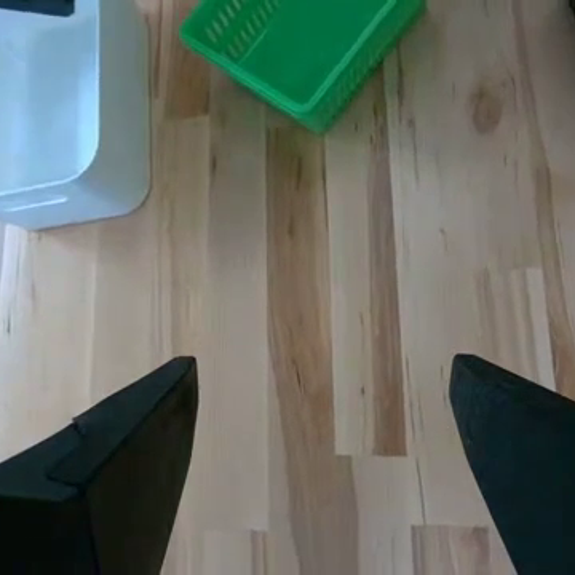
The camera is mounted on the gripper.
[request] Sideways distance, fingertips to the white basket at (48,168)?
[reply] Left by 20.6 cm.
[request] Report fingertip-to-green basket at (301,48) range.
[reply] About 34.1 cm.
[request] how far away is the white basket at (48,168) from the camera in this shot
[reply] About 42.4 cm.
